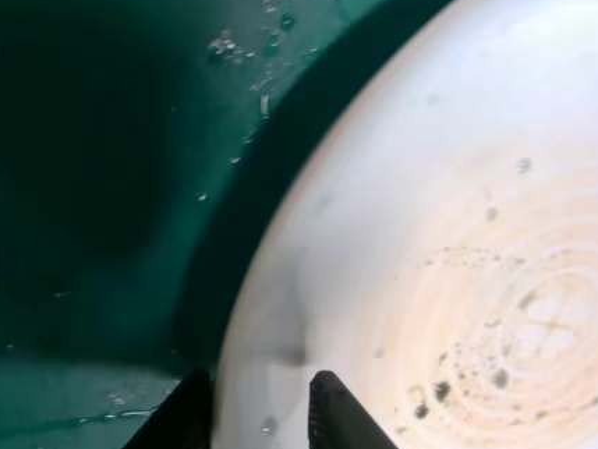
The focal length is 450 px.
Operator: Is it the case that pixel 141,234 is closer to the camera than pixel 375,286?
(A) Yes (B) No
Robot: (A) Yes
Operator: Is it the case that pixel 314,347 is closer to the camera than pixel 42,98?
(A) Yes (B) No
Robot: (B) No
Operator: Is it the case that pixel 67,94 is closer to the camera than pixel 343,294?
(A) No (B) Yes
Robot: (B) Yes
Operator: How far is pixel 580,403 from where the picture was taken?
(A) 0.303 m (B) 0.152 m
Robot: (B) 0.152 m
